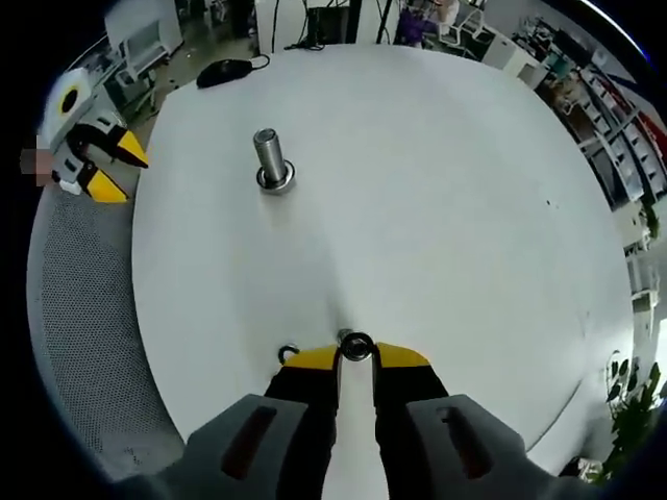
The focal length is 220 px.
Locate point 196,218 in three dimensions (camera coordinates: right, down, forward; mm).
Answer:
(-157, -33, 188)

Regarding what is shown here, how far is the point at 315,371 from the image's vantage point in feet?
0.25

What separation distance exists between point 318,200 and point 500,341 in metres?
0.24

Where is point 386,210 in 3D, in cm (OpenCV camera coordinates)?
(3.7, -3.7, 20.9)

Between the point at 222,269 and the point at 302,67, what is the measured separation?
36.2 centimetres

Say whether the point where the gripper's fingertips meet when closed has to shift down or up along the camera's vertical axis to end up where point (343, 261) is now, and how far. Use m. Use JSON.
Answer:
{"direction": "up", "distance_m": 0.045}

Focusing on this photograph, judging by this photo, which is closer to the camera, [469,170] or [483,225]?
[483,225]

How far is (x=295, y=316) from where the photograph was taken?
172 mm

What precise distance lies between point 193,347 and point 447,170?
0.33m

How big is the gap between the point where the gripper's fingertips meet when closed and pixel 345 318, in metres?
0.05

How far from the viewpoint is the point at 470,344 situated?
17.7 centimetres

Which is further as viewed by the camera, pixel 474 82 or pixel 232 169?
pixel 474 82

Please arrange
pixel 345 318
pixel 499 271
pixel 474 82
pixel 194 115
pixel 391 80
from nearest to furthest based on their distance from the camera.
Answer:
pixel 345 318 < pixel 499 271 < pixel 194 115 < pixel 391 80 < pixel 474 82

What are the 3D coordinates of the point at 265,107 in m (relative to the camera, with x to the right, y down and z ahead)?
(-0.114, -0.196, 0.243)

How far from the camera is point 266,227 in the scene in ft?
0.63

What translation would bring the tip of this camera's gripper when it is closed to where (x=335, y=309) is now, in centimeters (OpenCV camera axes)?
(-2.1, -0.6, 4.9)

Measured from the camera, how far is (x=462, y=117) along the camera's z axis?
27.9 centimetres

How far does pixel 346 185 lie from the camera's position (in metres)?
0.21

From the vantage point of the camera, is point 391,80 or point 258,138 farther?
point 391,80

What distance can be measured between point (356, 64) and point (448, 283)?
1.318 ft

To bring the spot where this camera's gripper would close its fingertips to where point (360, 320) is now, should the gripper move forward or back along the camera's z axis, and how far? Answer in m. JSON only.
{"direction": "forward", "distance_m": 0.048}

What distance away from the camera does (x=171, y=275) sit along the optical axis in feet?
0.55

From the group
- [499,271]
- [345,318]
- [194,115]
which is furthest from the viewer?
[194,115]

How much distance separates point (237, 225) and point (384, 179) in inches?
6.07

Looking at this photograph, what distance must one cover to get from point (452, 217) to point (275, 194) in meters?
0.18

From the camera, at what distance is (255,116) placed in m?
0.24

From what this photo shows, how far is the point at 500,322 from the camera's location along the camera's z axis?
18.5 centimetres
